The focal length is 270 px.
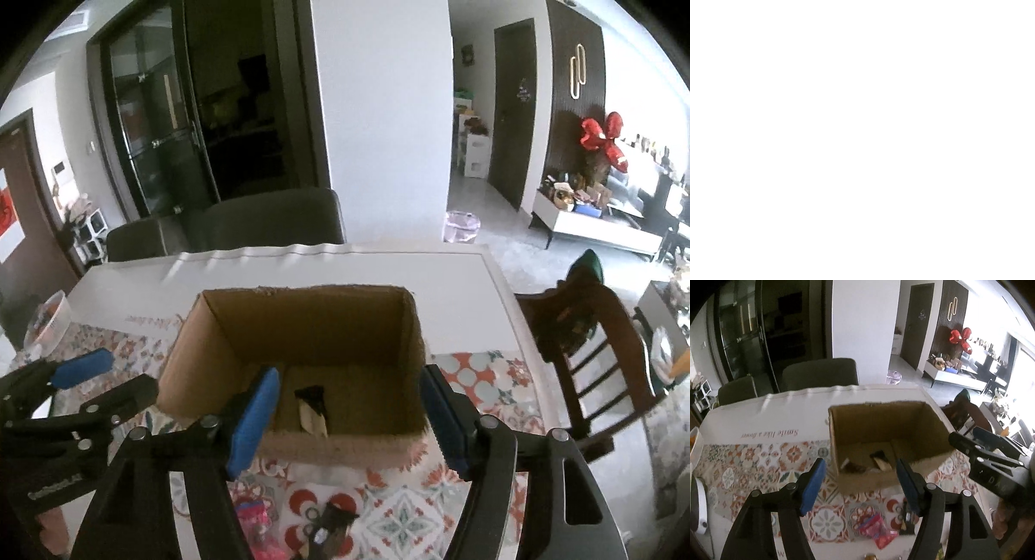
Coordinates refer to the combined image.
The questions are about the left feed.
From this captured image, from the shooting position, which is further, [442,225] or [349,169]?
[442,225]

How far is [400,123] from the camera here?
99.1 centimetres

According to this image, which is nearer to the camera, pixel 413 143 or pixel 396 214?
pixel 413 143

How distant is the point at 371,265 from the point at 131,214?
1908 mm

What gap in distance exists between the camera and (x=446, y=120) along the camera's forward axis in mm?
955

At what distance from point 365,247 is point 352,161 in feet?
2.546

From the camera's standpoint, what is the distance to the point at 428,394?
0.327 ft

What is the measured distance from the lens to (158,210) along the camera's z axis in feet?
4.862

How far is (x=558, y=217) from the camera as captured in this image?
4.869 ft

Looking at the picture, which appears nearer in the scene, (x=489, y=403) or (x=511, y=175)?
(x=489, y=403)

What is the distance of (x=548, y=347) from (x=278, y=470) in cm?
59.5

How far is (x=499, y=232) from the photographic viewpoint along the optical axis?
1.949 m

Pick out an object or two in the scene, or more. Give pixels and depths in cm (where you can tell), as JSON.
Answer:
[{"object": "bowl", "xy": [47, 323]}, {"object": "table", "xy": [317, 269], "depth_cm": 53.1}]

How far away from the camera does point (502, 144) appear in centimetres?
227.0

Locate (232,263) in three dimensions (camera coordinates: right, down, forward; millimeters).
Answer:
(-273, -77, 576)

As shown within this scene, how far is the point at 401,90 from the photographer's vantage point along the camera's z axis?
877mm

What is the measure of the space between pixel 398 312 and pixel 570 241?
2568 millimetres

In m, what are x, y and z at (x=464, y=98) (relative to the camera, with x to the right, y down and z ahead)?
(1.571, -2.684, 2.608)
